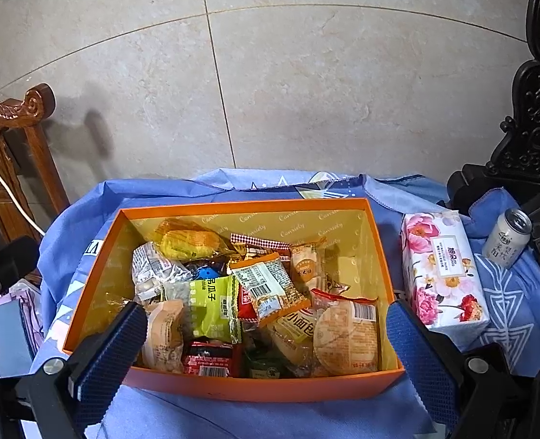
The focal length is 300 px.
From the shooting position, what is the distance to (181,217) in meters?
0.391

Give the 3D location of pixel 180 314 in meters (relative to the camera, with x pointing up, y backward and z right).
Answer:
(-0.099, -0.290, -0.093)

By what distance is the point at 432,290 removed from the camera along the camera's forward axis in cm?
29.5

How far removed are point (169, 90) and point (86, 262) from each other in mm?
344

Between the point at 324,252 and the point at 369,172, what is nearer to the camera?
the point at 324,252

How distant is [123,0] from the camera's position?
1.114ft

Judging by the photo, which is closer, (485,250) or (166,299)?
(166,299)

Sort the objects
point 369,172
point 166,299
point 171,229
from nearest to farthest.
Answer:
point 166,299, point 171,229, point 369,172

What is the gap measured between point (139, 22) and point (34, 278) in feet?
2.430

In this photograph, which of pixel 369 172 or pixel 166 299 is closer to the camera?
pixel 166 299

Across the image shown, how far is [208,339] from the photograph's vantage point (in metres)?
0.320

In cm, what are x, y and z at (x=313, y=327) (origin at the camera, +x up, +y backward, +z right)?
(-11.0, -28.7, 4.4)

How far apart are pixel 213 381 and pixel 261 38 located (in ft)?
1.413

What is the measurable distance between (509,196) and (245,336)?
0.440 metres

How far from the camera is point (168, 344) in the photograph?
0.278 meters

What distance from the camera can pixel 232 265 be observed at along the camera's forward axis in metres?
0.338

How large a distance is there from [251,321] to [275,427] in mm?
131

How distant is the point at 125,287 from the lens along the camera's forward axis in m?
0.375

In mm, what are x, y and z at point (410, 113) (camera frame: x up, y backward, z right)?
(170, -418, 225)

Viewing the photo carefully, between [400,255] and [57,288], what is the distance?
2.130 feet

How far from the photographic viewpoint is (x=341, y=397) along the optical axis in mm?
277

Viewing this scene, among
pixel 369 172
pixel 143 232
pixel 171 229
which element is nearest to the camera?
pixel 171 229

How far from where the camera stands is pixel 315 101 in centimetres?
43.9
